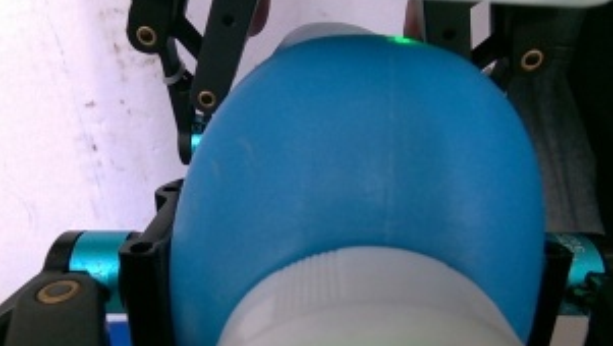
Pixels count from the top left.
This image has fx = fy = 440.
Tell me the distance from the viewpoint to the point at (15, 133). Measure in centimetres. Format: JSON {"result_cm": 31.5}
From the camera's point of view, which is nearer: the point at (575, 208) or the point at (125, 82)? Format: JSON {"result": "point at (125, 82)"}
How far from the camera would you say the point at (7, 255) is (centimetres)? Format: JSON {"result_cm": 34.1}
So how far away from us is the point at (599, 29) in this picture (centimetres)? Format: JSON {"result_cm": 35.4}
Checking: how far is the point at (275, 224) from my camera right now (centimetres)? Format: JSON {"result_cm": 7.7}
